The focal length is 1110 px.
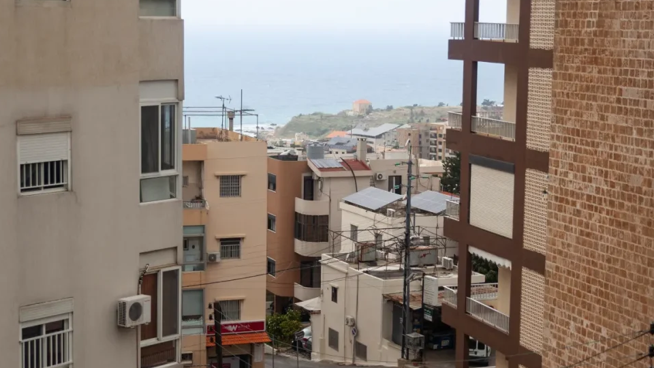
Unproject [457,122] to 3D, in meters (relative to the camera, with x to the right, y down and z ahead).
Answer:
(3.17, -1.50, 26.97)

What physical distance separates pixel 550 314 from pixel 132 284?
39.2 ft

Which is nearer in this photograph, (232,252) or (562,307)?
(562,307)

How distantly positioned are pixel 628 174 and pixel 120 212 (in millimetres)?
10832

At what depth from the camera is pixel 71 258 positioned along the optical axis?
41.1 feet

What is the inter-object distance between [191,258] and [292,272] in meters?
16.7

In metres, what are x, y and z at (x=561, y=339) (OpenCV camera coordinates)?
(4.77, 3.15, 22.48)

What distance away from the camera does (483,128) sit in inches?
998

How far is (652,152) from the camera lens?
19709 mm

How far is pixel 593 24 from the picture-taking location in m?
21.2

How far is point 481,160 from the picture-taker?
82.7 ft

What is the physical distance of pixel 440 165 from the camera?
74518mm

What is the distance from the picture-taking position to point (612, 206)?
818 inches

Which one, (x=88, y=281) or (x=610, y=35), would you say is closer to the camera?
(x=88, y=281)

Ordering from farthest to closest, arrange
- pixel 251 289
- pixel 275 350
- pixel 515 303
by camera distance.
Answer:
pixel 275 350, pixel 251 289, pixel 515 303

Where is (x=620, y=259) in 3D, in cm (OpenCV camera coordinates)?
(548, 142, 2061)

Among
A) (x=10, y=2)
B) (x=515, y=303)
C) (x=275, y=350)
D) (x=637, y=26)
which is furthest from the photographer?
(x=275, y=350)

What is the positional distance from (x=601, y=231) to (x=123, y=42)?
1149 centimetres

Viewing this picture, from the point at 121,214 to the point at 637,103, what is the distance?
1081cm

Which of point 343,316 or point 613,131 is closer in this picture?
point 613,131

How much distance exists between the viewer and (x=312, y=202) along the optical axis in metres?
57.1

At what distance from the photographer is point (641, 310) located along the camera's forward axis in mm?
20090

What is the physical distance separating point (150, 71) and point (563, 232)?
11.5 m
